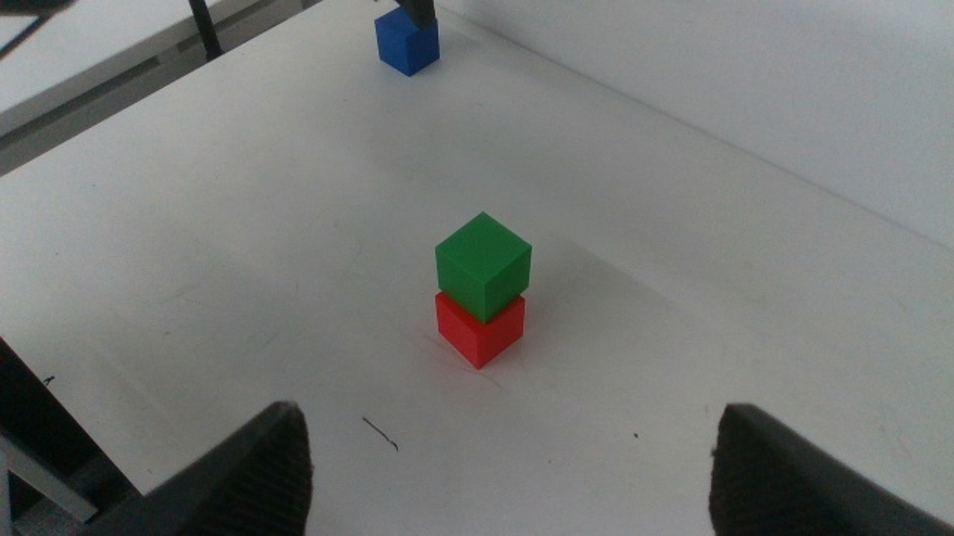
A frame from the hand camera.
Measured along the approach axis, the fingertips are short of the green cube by 0.347 meters.
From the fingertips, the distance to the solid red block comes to 0.388 meters.
